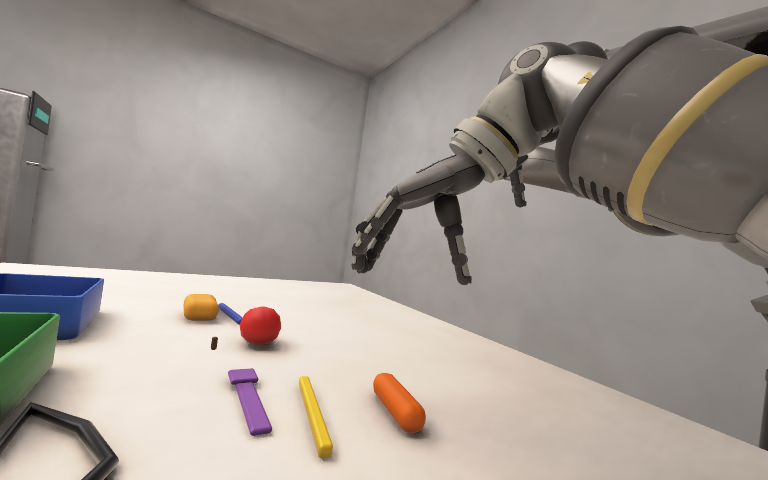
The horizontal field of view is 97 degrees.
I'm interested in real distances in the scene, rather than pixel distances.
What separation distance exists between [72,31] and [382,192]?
2643mm

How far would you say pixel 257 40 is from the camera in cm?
318.0

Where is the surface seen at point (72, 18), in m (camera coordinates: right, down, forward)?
(-2.306, -1.640, 2.528)

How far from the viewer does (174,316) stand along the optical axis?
0.58 m

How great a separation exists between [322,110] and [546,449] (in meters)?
3.65

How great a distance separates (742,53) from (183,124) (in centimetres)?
345.5

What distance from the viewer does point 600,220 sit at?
1530 mm

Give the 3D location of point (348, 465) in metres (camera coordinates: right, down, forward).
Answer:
(-0.027, 0.171, 0.259)

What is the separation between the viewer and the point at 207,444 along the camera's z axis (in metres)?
0.26

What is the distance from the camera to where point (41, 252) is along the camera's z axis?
2518 millimetres

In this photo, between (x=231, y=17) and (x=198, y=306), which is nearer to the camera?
(x=198, y=306)

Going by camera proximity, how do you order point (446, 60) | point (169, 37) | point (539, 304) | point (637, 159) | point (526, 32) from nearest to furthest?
point (637, 159), point (539, 304), point (526, 32), point (446, 60), point (169, 37)

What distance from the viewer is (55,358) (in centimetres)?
36.8

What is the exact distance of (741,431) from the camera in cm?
108.7

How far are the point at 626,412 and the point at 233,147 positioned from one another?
3357 mm

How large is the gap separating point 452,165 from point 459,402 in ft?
0.89

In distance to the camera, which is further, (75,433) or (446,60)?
(446,60)

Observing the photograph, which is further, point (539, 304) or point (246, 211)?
point (246, 211)

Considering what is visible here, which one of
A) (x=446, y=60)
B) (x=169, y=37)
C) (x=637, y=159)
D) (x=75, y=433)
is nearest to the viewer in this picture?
(x=637, y=159)

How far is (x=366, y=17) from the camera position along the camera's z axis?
2757mm

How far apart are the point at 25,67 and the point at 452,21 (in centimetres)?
311.2

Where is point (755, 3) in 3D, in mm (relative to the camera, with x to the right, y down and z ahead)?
(1284, -817, 1180)

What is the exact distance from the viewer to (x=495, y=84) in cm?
217.4
